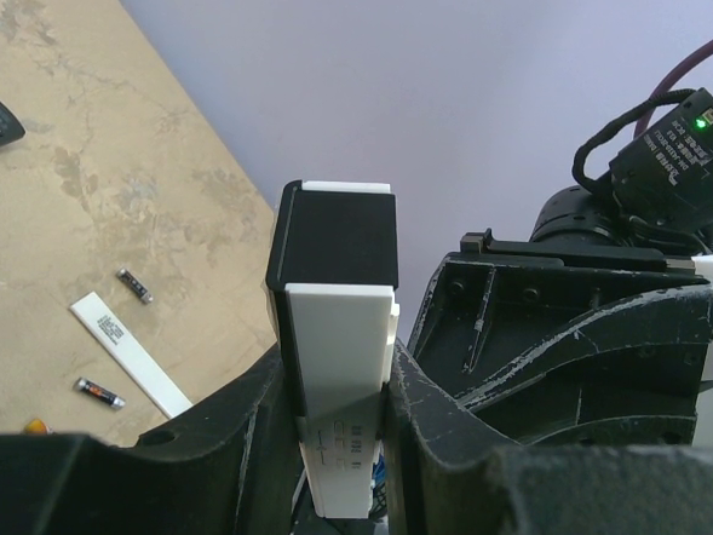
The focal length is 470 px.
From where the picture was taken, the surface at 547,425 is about 18 centimeters away.
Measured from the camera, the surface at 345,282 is 8 centimeters away.
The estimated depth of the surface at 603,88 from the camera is 63 centimeters.
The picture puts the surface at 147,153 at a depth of 59 centimeters.
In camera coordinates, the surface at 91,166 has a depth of 50 centimeters.
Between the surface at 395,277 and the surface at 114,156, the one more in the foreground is the surface at 395,277.
